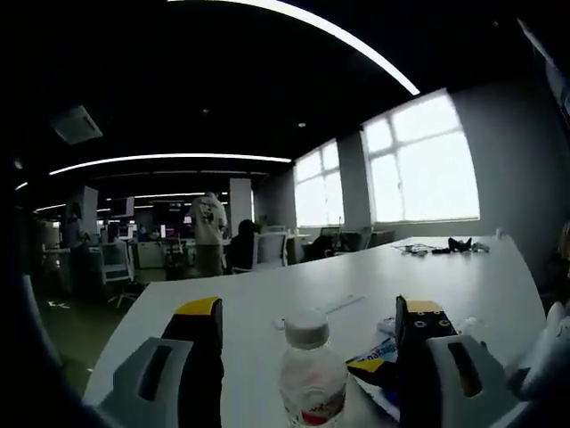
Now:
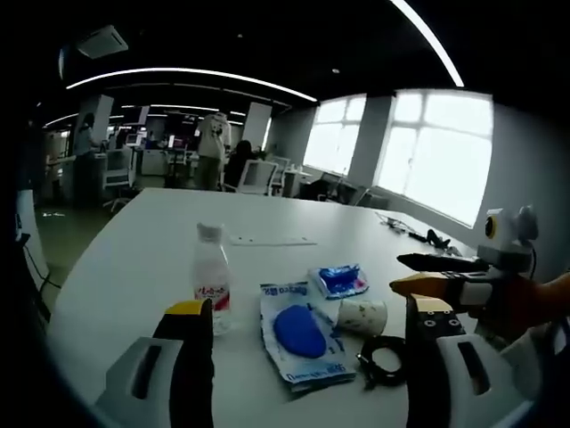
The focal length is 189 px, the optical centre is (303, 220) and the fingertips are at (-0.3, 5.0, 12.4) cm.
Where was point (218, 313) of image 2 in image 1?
[334, 418]
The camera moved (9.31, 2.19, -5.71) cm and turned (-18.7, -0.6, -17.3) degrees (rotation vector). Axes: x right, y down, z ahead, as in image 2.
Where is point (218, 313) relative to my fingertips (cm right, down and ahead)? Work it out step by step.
Same point in image 1: (334, 418)
Lens distortion: too large to triangulate
Depth by eye: about 20.7 cm
Right of the camera: about -11.1 cm
Down from the camera: about 12.1 cm
Offset = (right, down, depth) - fingertips = (-11.1, 12.1, 20.7) - (-0.3, 5.0, 12.4) = (-10.8, 7.1, 8.3) cm
Between the fingers? no
